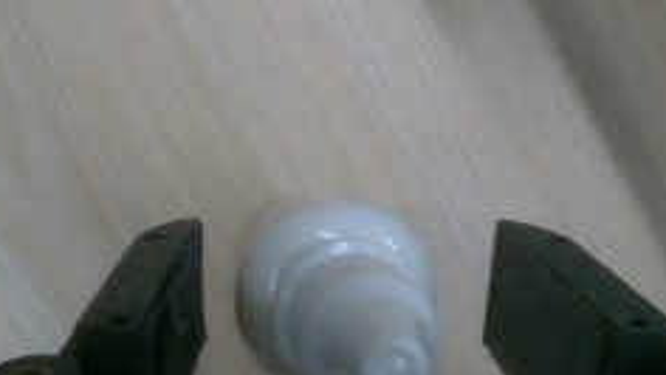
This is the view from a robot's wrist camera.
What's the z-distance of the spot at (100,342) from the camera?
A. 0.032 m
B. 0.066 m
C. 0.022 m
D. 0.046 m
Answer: B.
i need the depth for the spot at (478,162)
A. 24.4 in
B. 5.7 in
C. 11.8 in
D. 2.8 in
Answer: B.
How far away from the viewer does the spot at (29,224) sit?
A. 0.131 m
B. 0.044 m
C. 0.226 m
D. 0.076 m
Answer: A.
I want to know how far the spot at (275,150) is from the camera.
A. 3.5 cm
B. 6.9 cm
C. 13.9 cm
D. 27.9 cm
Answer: C.
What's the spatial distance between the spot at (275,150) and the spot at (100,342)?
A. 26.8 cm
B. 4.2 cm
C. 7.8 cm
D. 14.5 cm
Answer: C.
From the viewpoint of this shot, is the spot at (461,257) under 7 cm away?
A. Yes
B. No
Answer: B.
